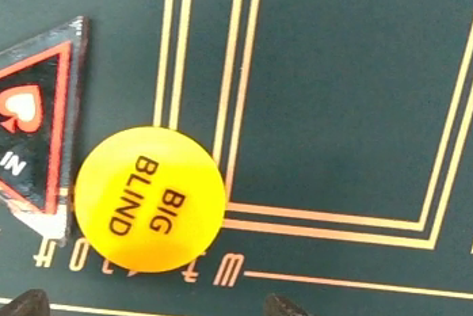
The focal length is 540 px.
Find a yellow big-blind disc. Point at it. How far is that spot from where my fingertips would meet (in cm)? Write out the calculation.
Where the fingertips would meet: pixel (154, 304), depth ≈ 14.9 cm
Yellow big-blind disc: pixel (148, 187), depth ≈ 17.1 cm
Forward = object depth - fingertip depth = 17.1 - 14.9 = 2.2 cm
Right of the fingertips ≈ -0.2 cm
Down from the fingertips ≈ -3.4 cm
Straight-line distance = √(forward² + right² + down²) = √(2.2² + (-0.2)² + (-3.4)²) = 4.1 cm
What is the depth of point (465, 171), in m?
0.17
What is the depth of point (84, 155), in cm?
17.3
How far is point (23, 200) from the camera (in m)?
0.17
